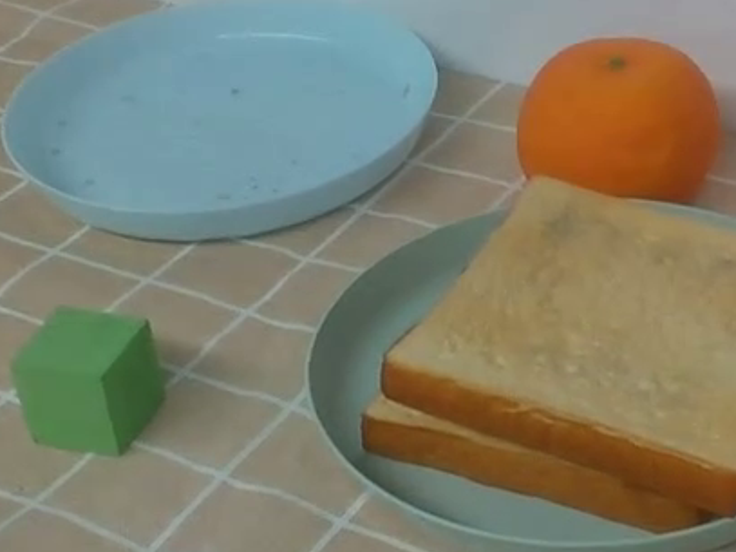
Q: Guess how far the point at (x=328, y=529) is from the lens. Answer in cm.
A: 51.3 cm
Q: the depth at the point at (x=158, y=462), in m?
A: 0.547 m
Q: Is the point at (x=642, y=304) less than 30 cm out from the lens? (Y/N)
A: N
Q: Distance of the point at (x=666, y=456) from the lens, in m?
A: 0.468 m
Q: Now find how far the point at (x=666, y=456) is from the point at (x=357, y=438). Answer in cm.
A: 11.6 cm
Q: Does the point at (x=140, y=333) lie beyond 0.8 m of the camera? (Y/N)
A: N
